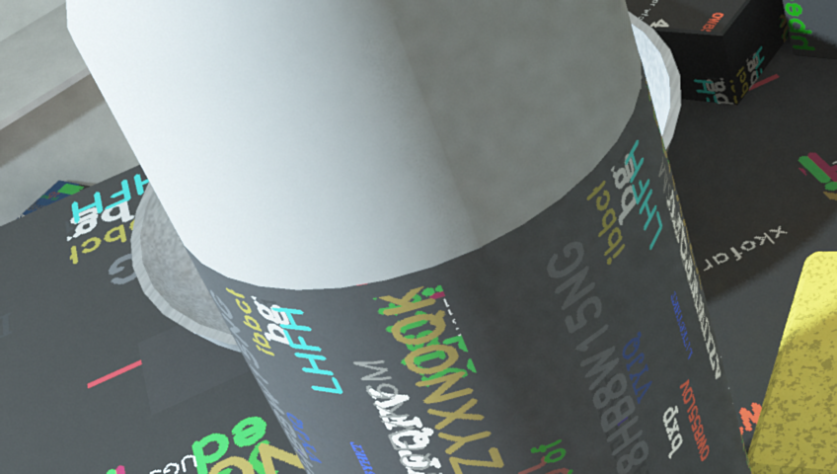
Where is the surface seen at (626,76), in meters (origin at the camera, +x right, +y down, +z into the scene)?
(0.029, -0.023, 0.201)

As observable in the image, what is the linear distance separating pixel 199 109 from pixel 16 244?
1.230 feet

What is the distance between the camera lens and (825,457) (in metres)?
0.30

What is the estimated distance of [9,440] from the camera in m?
0.44

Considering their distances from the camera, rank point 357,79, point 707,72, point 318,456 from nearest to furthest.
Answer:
point 357,79
point 318,456
point 707,72

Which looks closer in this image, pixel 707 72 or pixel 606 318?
pixel 606 318

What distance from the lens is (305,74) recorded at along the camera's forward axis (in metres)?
0.17

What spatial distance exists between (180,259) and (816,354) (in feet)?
0.64

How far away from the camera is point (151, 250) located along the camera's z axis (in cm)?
42.4

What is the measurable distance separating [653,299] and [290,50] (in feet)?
0.24

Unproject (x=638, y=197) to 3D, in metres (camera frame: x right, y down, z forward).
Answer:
(0.032, -0.006, 0.206)

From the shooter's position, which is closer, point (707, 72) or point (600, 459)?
point (600, 459)

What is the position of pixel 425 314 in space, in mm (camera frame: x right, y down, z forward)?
(1, 11, 195)

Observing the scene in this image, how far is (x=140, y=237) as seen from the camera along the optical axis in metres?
0.42

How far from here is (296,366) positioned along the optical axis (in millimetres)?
209

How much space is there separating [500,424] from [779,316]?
0.618 ft

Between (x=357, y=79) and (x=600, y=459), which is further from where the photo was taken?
(x=600, y=459)

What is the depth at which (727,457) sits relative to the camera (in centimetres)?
24.5

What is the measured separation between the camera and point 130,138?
19.8 cm

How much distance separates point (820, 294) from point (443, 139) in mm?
188

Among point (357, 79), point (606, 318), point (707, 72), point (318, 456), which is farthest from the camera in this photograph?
point (707, 72)

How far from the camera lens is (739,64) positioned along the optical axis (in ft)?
1.48

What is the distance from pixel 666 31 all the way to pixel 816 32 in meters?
0.05
